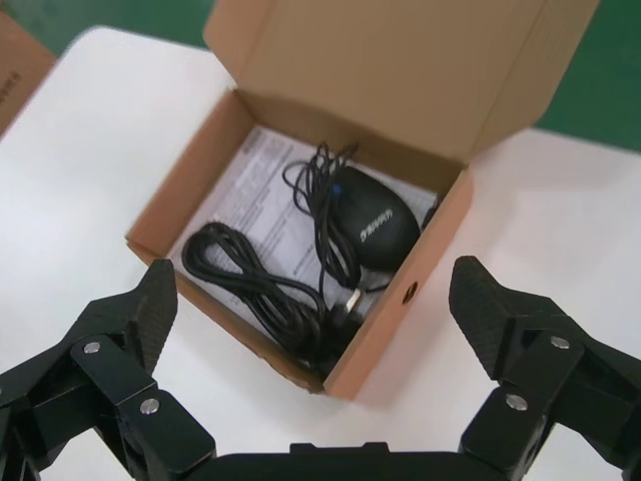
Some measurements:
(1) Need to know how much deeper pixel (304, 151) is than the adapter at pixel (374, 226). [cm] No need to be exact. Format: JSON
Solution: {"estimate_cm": 9}
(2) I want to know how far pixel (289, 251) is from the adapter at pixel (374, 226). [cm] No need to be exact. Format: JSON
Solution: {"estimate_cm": 9}
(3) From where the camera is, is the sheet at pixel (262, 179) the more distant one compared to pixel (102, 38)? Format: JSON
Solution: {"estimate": false}
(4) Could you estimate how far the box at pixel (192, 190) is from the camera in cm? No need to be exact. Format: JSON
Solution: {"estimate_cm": 42}
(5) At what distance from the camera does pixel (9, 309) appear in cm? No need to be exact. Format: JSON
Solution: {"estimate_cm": 48}
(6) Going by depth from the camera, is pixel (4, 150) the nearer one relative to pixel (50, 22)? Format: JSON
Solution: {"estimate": true}
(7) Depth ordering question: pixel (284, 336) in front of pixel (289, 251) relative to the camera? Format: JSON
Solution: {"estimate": true}
